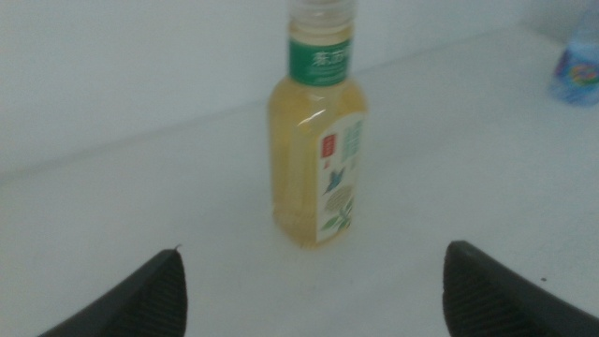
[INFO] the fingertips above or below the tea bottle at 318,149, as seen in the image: below
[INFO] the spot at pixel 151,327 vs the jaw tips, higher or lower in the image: lower
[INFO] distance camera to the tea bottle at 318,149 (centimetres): 28.5
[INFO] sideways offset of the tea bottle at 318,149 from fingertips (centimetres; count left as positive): -0.9
